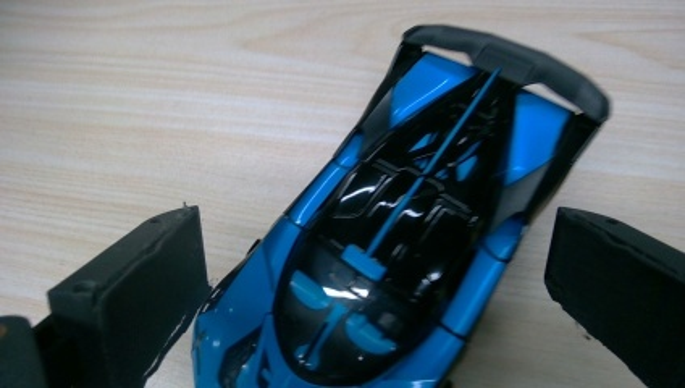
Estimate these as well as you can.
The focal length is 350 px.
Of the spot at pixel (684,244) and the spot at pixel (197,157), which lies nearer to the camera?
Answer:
spot at pixel (684,244)
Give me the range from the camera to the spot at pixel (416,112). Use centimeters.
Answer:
10.5
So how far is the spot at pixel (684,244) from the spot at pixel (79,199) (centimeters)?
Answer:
23.0
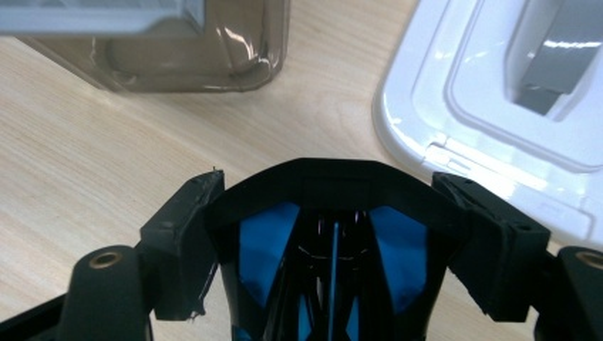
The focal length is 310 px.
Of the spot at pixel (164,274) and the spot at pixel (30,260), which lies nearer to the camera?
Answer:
spot at pixel (164,274)
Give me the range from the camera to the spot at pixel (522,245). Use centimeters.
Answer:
6.4
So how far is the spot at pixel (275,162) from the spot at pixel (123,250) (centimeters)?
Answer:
12.1
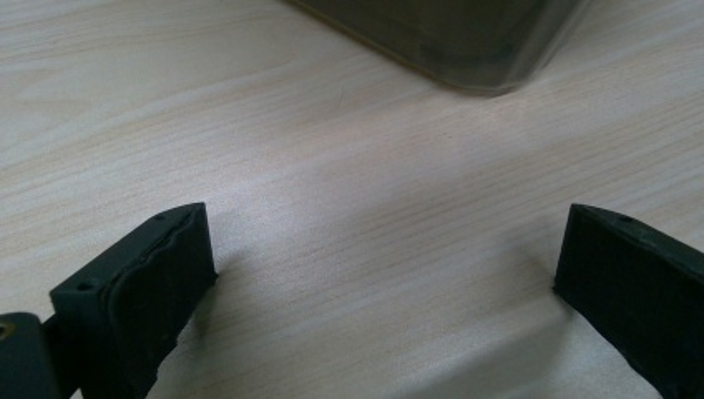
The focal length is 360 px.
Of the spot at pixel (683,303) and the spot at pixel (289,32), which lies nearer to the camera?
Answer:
spot at pixel (683,303)
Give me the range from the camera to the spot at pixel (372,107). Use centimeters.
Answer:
12.9
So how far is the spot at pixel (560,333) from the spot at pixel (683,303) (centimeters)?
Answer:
4.3
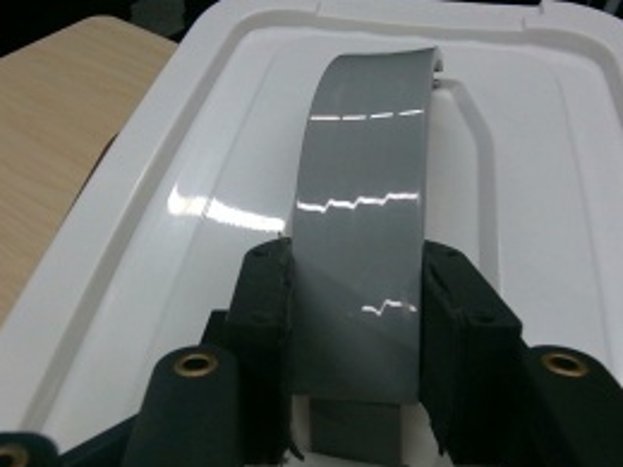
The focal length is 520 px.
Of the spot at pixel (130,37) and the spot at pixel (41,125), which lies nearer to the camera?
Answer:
spot at pixel (41,125)
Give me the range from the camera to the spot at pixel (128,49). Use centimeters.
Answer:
55.2
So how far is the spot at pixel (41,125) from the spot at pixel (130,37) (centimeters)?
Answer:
16.8
